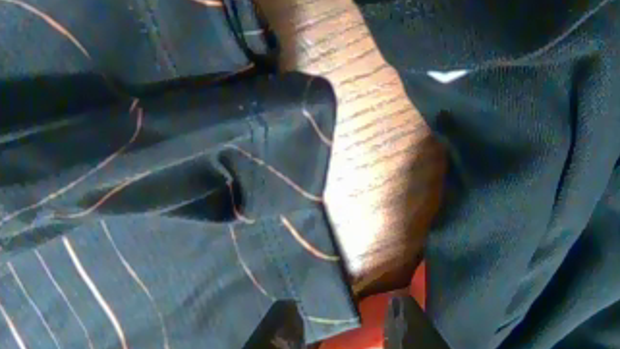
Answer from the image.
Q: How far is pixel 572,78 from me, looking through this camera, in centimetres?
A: 15.1 centimetres
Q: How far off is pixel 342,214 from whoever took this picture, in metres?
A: 0.201 metres
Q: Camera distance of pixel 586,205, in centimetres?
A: 18.1 centimetres
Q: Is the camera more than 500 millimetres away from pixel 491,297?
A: no
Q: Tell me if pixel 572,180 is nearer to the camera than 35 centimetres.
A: yes
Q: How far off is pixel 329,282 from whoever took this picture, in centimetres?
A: 20.9 centimetres
